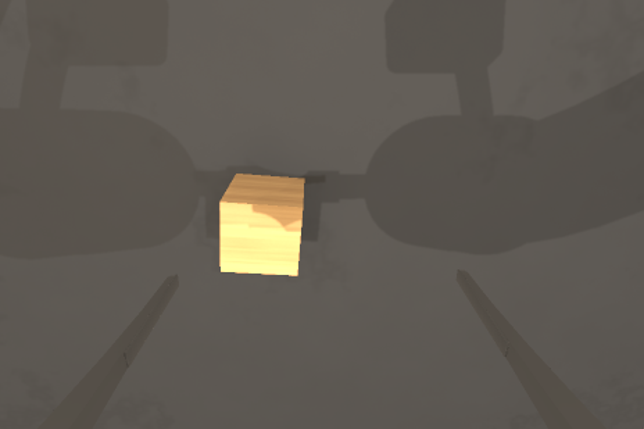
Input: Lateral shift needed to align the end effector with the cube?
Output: 3.0 cm to the left
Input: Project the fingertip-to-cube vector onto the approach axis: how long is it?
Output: 6.2 cm
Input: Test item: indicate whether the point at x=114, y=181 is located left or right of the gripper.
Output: Left
